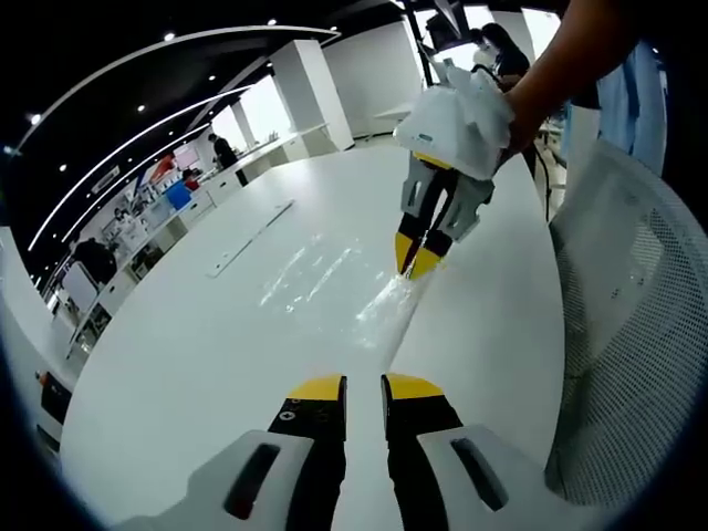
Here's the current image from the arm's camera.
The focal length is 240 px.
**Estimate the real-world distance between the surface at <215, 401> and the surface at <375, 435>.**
~19.9 cm.

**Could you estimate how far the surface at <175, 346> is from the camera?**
~30.1 cm.

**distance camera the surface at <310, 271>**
~34.7 cm.

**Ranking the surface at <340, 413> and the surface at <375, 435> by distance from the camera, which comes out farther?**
The surface at <375, 435>.

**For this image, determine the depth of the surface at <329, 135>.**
~385.3 cm.

